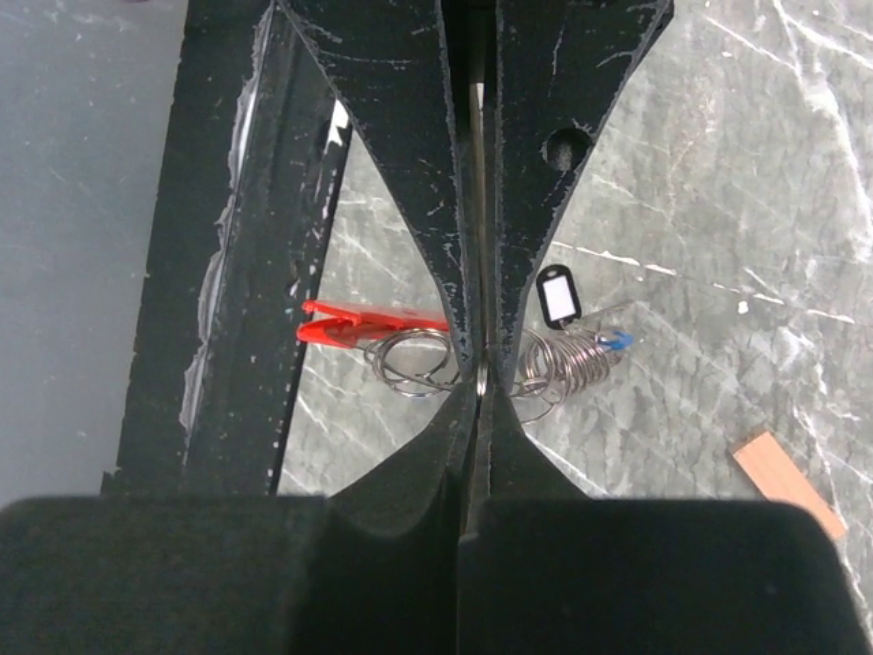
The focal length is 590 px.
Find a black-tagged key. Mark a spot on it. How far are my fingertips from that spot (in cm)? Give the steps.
Where the fingertips would meet: pixel (480, 399), depth ~ 14.9 cm
Black-tagged key: pixel (555, 295), depth ~ 35.7 cm
Forward = object depth - fingertip depth = 35.7 - 14.9 = 20.8 cm
Right of the fingertips ~ 3.7 cm
Down from the fingertips ~ -3.6 cm
Distance = sqrt(forward**2 + right**2 + down**2) = sqrt(20.8**2 + 3.7**2 + (-3.6)**2) = 21.4 cm
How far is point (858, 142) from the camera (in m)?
0.325
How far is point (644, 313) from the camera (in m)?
0.353
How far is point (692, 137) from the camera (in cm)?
33.8
